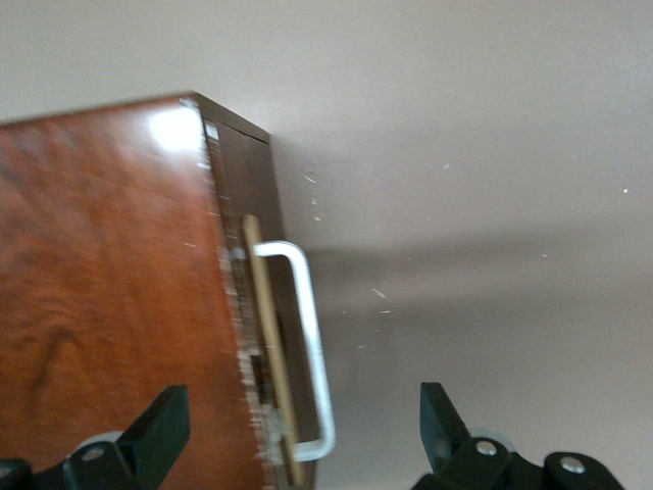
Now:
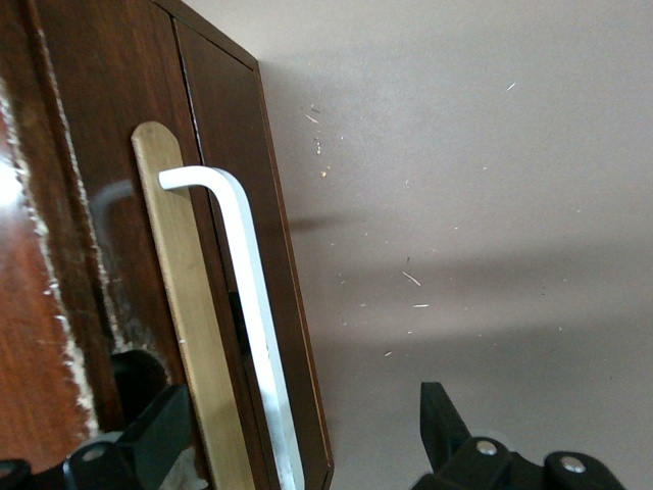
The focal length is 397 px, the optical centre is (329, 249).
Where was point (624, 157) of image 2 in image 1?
[514, 214]
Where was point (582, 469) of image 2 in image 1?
on the gripper
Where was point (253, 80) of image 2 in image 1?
[268, 151]
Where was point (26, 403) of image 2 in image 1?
[204, 385]
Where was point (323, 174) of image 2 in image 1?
[318, 219]
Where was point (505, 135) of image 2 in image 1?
[442, 196]
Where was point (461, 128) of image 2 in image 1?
[414, 190]
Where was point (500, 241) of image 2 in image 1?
[438, 267]
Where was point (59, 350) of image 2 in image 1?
[229, 355]
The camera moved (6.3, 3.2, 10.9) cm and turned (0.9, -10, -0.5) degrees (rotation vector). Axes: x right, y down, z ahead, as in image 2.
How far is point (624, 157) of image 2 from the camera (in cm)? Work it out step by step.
Match in image 1: (514, 214)
Lens distortion: small
With the camera's turn undone = (514, 214) rotated by (-0.9, 10, 0.5) degrees = (607, 219)
Parallax in y = 219 - 157 = 62 px
Pixels from centre = 219 - 249 = -30 px
Depth = (focal length * move down - pixels from centre * move ahead) / parallax = (397 * 3.2 - (-30) * 10.9) / 62 = (1270.4 - (-327)) / 62 = 1597.4 / 62 = 25.8 cm
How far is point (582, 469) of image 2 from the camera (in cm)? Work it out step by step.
Match in image 1: it moves with the camera, so can't triangulate
Depth by eye ≈ 9.3 cm
